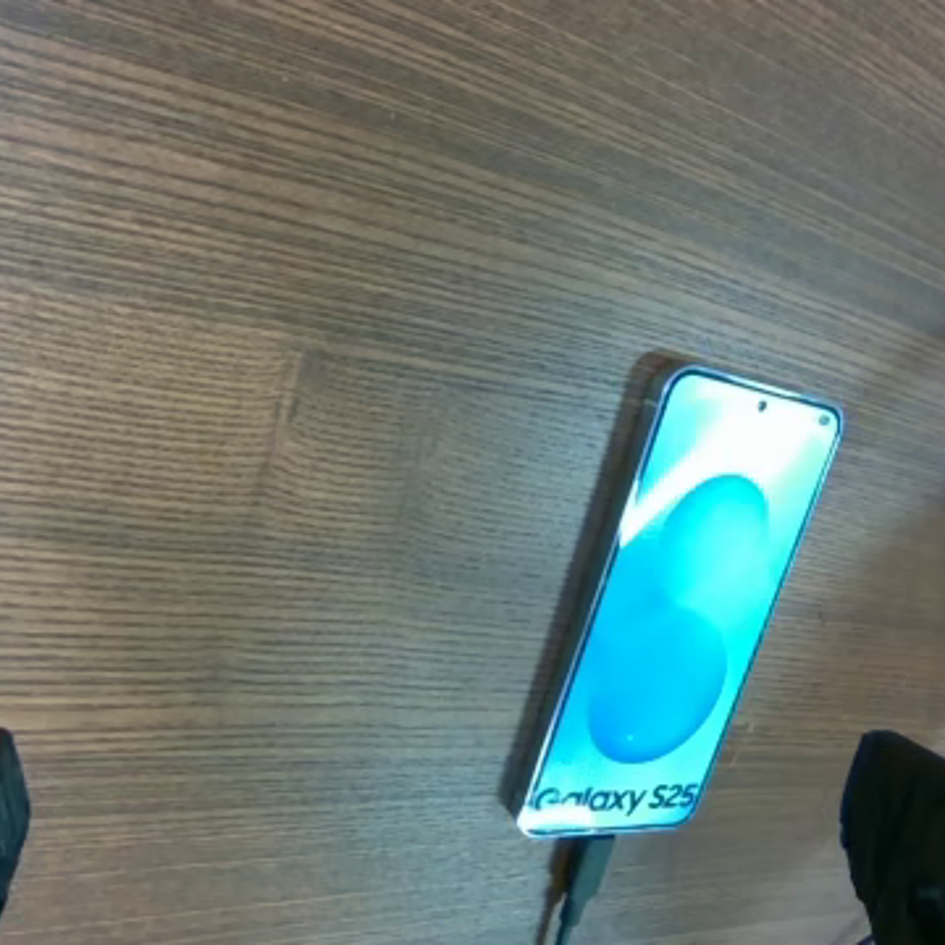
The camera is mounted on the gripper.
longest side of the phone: 14.4 cm
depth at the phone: 23.4 cm
